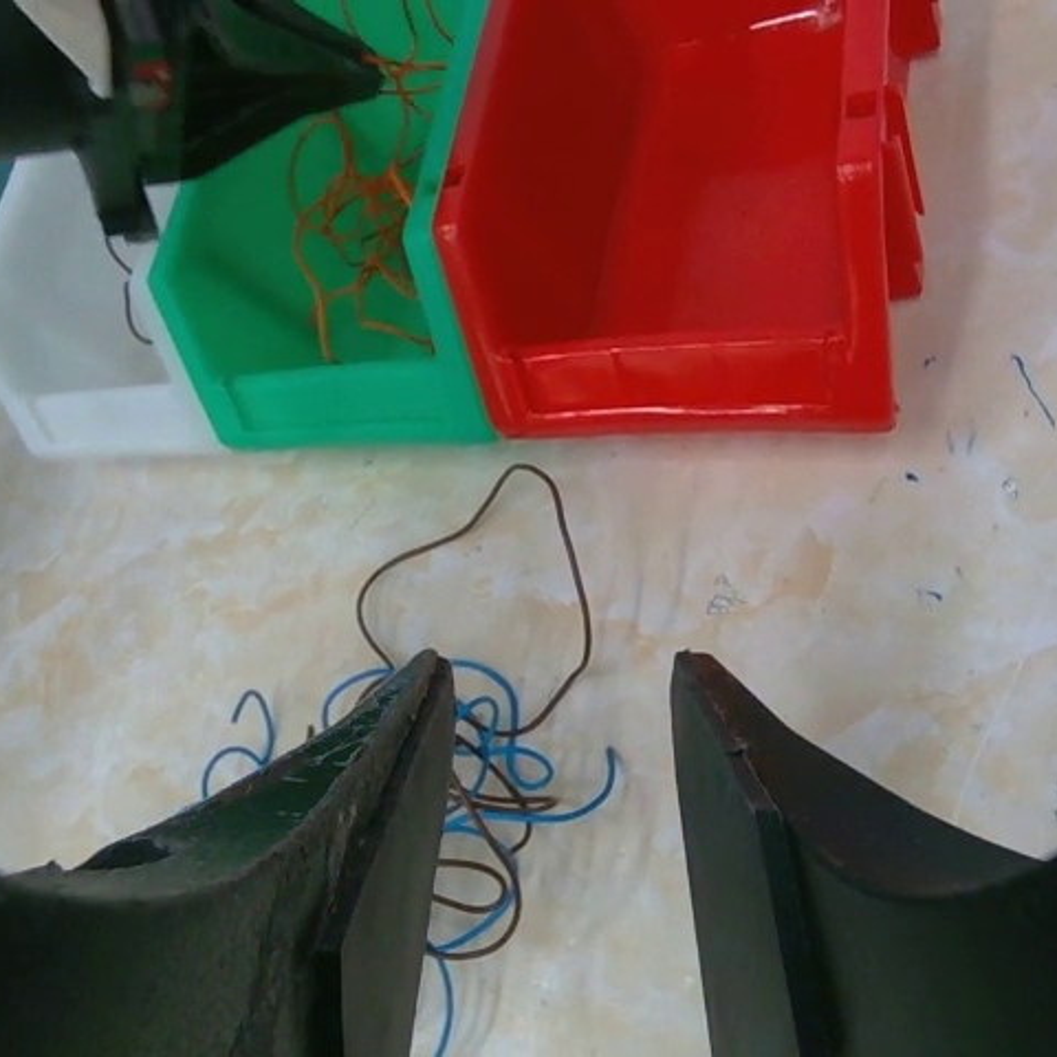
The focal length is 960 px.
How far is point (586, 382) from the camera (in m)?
0.273
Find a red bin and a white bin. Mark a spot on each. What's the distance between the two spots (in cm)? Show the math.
Red bin: at (677, 230), depth: about 32.5 cm
White bin: at (106, 406), depth: about 37.5 cm
Offset in the image plane: about 22.8 cm
Depth offset = 37.5 - 32.5 = 5.0 cm
Straight-line distance = sqrt(offset in the image plane^2 + depth offset^2) = sqrt(22.8^2 + 5.0^2) = 23.3 cm
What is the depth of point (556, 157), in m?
0.300
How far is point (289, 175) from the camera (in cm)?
35.9
